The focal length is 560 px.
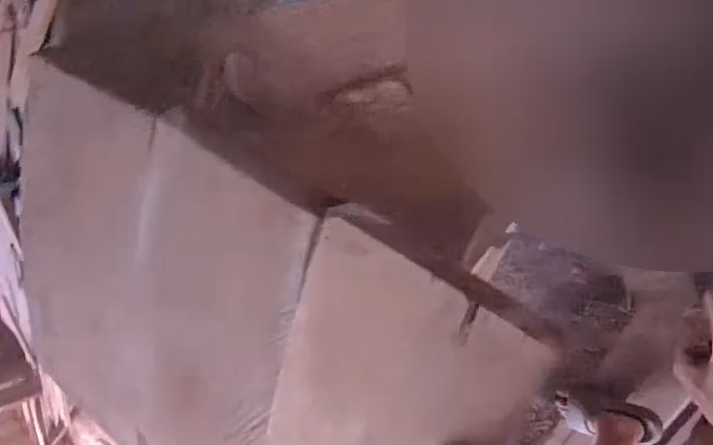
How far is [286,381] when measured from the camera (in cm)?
69.0

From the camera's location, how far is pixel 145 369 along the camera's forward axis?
2.947 feet

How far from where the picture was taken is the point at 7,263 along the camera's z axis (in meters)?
2.420

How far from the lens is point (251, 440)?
2.553 feet

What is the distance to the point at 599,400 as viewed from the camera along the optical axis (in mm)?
1152

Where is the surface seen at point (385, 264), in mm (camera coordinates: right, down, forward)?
(30, 43, 563)

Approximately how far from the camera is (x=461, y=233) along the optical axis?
1.754 feet

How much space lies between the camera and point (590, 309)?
4.250 ft

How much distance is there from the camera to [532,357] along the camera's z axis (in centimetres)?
51.0

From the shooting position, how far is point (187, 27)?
28.28 inches
